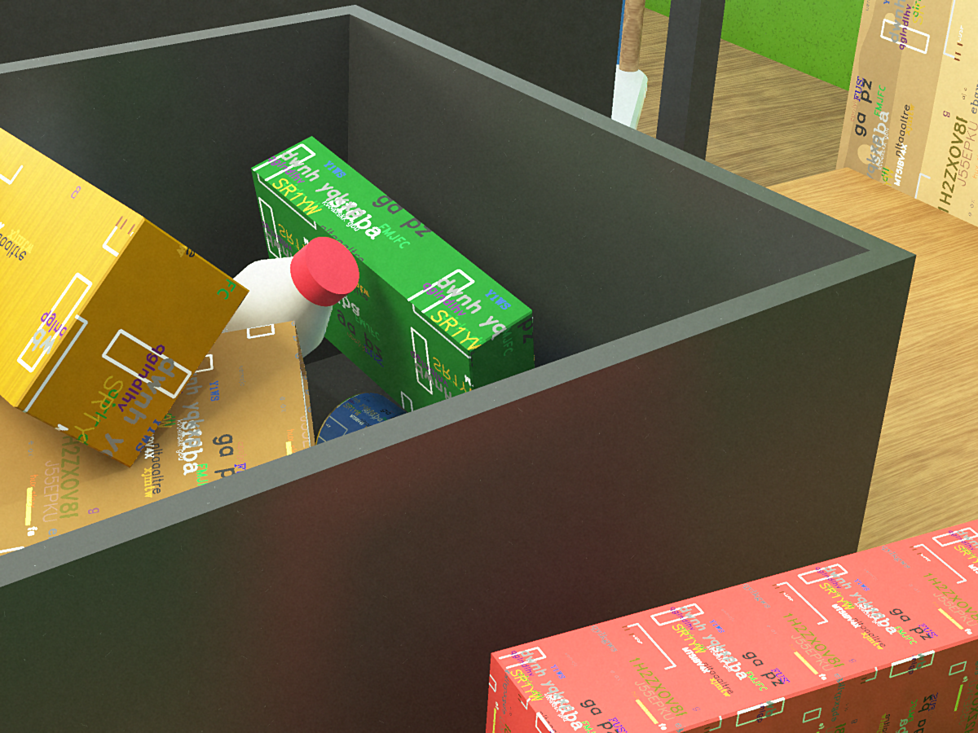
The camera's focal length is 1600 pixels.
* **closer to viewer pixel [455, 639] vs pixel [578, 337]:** Pixel [455, 639]
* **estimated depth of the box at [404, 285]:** 29.9 in
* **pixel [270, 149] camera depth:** 35.7 in
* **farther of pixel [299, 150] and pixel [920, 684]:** Pixel [299, 150]
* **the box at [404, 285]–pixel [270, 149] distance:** 7.4 in
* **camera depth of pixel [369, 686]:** 21.4 in
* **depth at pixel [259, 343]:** 28.1 in
